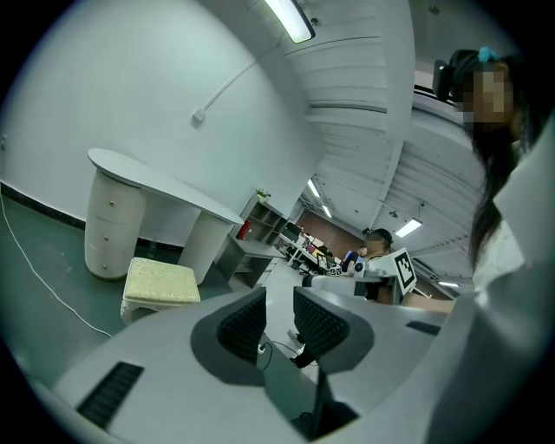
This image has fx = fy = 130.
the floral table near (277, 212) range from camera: not in this picture
the spot at pixel (195, 185) camera range: 3.7 ft
depth of the table near (166, 186): 2.1 ft
